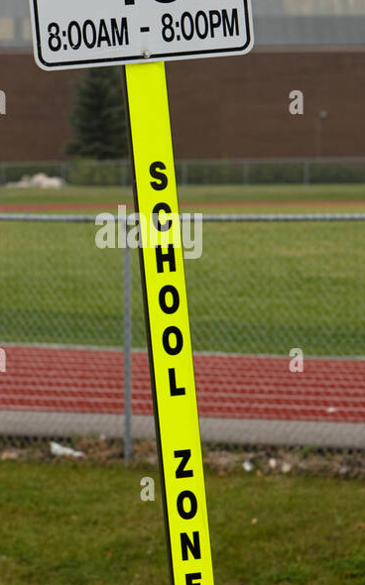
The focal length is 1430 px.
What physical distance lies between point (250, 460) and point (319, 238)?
16164 millimetres

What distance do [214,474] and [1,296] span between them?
8972 millimetres

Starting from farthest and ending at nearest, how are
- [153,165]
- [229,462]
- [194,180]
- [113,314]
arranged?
[194,180], [113,314], [229,462], [153,165]

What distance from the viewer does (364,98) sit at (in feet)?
213

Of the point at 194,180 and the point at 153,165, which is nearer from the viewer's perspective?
the point at 153,165

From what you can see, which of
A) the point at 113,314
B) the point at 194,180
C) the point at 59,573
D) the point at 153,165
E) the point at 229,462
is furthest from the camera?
the point at 194,180

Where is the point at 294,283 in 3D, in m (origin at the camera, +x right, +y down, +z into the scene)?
(1.58, -0.13, 20.37)

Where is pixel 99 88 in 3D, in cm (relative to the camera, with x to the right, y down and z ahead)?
(-360, -885, 6207)

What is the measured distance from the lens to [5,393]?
44.3ft

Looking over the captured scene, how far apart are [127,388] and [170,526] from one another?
6434 mm

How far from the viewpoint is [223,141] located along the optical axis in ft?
211

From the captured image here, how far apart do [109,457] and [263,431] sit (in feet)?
4.12

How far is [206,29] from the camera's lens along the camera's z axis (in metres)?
4.92

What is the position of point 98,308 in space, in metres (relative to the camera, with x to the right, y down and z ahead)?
(-1.09, 0.21, 18.64)

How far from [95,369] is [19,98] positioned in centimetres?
5210

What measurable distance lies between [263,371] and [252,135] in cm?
5079

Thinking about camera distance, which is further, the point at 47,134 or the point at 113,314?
the point at 47,134

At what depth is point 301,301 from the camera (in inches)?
737

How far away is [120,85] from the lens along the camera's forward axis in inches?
2509

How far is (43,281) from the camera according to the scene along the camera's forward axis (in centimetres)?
2118

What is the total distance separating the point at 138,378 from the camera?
1404 centimetres

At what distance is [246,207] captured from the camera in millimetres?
44098

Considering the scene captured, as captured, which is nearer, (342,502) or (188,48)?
(188,48)
